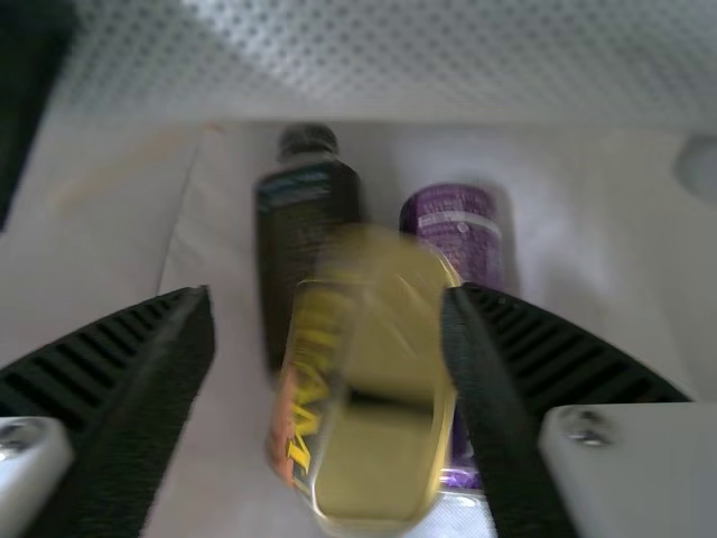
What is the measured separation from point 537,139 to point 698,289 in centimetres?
13.6

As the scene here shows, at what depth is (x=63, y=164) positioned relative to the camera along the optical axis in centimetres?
37.7

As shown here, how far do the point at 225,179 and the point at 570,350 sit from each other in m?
0.289

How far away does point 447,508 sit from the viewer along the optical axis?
0.211 meters

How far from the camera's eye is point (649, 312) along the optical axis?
239 millimetres

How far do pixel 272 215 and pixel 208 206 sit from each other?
100 millimetres

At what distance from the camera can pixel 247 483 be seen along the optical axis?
233mm

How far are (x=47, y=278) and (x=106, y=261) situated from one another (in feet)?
0.163

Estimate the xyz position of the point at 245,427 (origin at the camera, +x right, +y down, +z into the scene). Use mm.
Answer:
(-63, 88, 243)

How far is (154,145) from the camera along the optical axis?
359 mm

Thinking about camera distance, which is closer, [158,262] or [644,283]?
[644,283]

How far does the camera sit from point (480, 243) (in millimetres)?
216

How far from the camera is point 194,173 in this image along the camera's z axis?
1.094ft

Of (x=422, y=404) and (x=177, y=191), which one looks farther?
(x=177, y=191)

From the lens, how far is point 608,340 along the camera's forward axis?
0.236 m

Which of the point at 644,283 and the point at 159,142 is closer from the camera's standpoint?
the point at 644,283

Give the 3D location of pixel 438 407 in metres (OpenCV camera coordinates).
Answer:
(0.028, 0.050, 0.157)

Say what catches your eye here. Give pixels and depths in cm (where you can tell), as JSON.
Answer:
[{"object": "purple can", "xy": [459, 229]}, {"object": "SPAM tin", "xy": [381, 448], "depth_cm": 15.3}, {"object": "bottle", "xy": [292, 224], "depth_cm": 23.2}]
